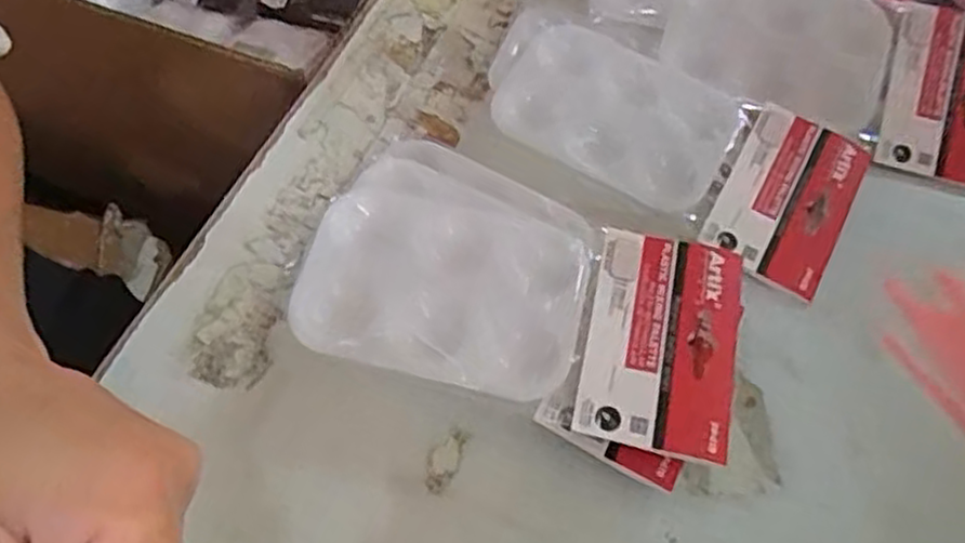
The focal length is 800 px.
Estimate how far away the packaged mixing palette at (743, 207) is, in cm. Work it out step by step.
Edges: (489, 69), (845, 222)
Physical size ≈ 21.0 cm
Size in pixels = √((845 − 489)² + (222 − 69)²) = 387 px
Distance = focal length × physical size / size in pixels = 800 × 21.0 / 387 = 43.4 cm
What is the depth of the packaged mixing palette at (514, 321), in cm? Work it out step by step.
Edges: (316, 231), (735, 362)
Physical size ≈ 19.6 cm
Size in pixels = √((735 − 316)² + (362 − 231)²) = 439 px
Distance = focal length × physical size / size in pixels = 800 × 19.6 / 439 = 35.7 cm
